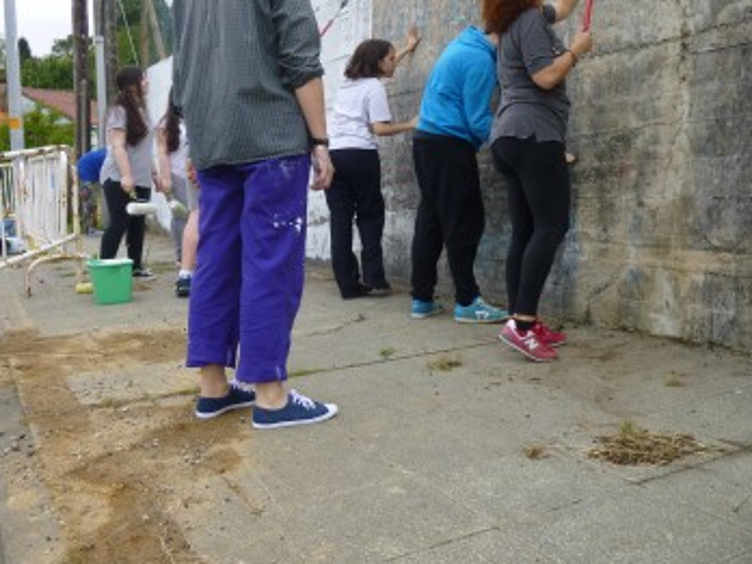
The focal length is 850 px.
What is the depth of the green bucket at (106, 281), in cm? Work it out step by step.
Edge pixels: (109, 259), (109, 304)
Physical span ≈ 28.8 cm
Apparent span = 304 − 259 = 45 px
Distance from the camera = focal length × physical span ÷ apparent span = 850 × 28.8 ÷ 45 = 544.0 cm
